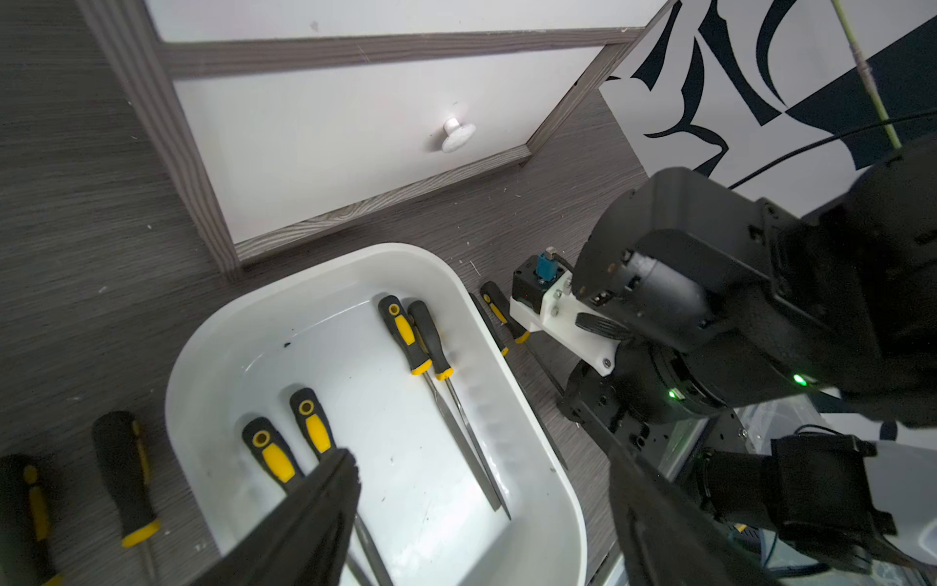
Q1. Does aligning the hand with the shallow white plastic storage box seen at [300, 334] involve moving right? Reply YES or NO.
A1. NO

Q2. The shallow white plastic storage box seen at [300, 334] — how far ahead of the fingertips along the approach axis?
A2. 12.3cm

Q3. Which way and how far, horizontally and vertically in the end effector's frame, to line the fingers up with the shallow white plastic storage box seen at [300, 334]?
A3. left by 12.1cm, down by 4.3cm

